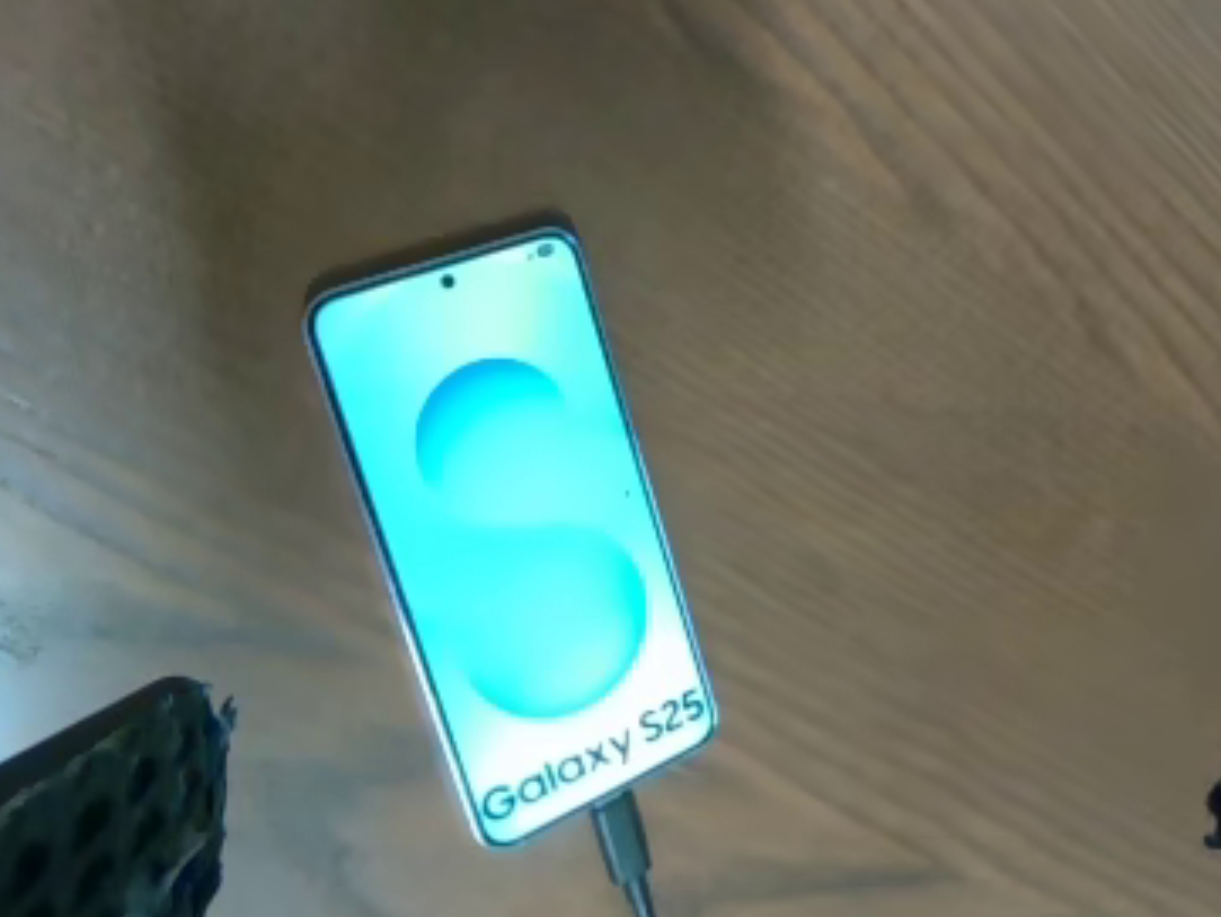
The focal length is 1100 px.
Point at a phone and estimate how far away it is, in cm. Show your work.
Pixel: (454, 340)
Edge pixels: (432, 256), (608, 793)
Apparent span = √((608 - 432)² + (793 - 256)²) = 565 px
Physical span ≈ 14.5 cm
Distance = focal length · physical span / apparent span = 1100 · 14.5 / 565 = 28.2 cm
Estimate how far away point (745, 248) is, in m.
0.31
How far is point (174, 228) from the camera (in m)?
0.24
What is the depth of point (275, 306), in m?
0.25
